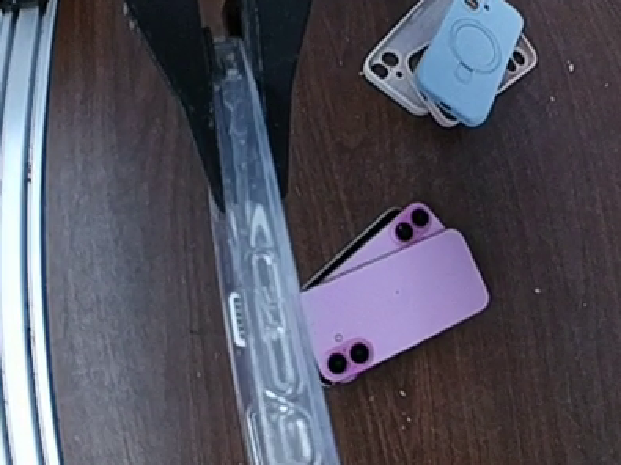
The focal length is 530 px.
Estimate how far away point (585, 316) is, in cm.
44.6
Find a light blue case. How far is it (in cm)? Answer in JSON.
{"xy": [461, 71], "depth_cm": 44.7}
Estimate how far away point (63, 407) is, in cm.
36.2
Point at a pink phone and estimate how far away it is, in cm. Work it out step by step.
Pixel: (376, 311)
Endpoints: (374, 262), (411, 347)
Size in pixels = √((411 − 374)² + (347 − 262)²) = 93 px
True size ≈ 6.9 cm
Distance from the camera = focal length × true size ÷ size in pixels = 530 × 6.9 ÷ 93 = 39.3 cm
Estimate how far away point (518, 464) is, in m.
0.402
